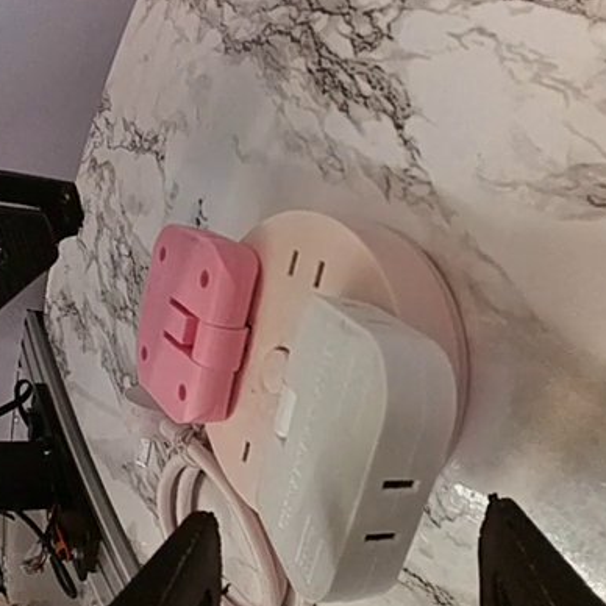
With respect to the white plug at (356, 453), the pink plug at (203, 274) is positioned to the left in the frame.
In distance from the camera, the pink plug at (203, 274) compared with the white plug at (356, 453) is farther.
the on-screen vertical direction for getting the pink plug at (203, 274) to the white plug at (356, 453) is down
